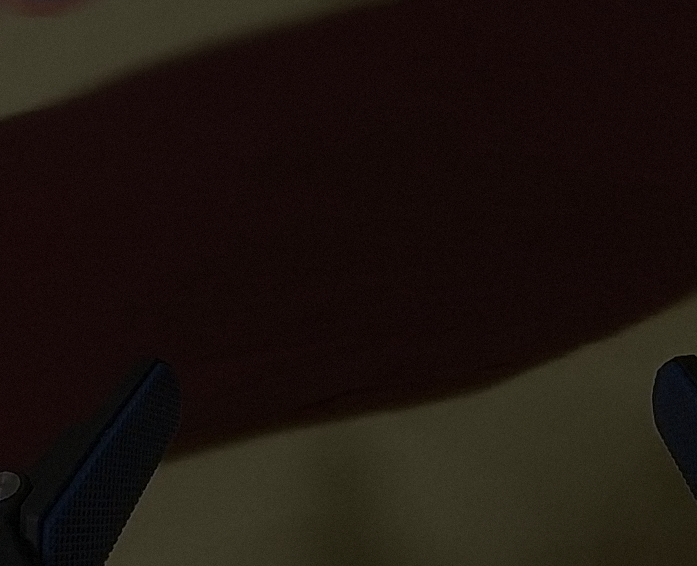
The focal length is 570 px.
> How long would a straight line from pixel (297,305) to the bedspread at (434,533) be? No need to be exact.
approximately 0.08 meters
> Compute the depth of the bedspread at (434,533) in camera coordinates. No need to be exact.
approximately 0.16 meters
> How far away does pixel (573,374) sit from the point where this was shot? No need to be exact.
approximately 0.17 meters
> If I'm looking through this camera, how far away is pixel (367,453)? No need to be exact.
approximately 0.17 meters
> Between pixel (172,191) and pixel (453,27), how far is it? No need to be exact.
approximately 0.12 meters
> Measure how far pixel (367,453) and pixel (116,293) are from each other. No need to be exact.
approximately 0.10 meters
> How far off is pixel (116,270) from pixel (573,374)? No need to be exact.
approximately 0.16 meters
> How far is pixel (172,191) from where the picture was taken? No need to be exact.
approximately 0.19 meters
